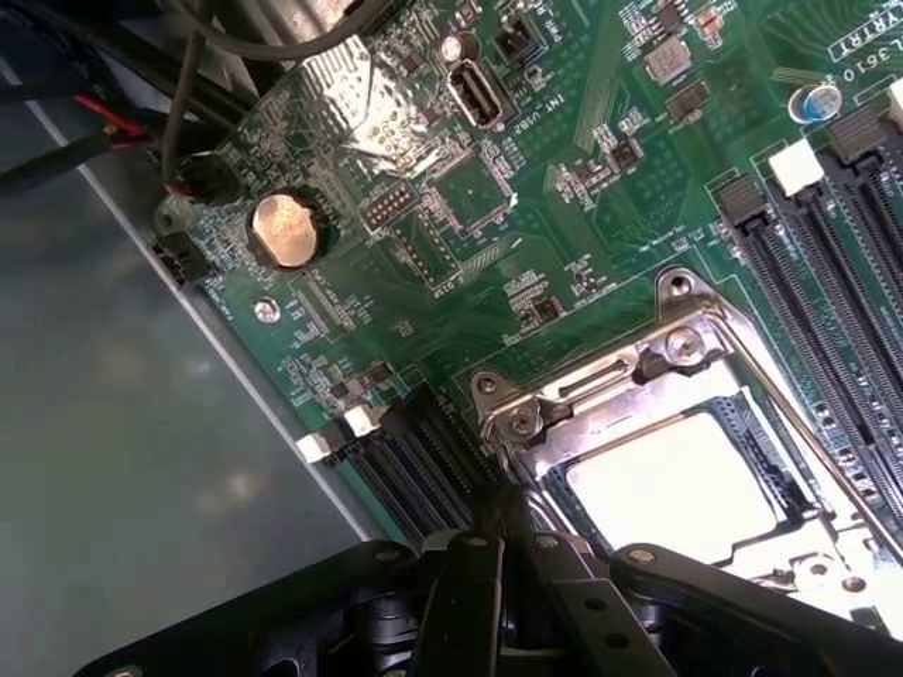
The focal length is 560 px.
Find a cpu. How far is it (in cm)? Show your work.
Position in the image: (677, 481)
Opposite edges: (606, 539), (740, 455)
Span in pixels = sqrt((740 - 606)**2 + (539 - 455)**2) = 158 px
Physical span ~ 4.2 cm
Depth = focal length * physical span / span in pixels = 560 * 4.2 / 158 = 14.9 cm
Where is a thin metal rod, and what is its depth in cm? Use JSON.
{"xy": [833, 473], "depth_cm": 13.3}
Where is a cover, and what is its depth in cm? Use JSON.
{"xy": [621, 382], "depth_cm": 13.7}
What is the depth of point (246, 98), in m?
0.16
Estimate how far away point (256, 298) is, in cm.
16.7
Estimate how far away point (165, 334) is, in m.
0.16
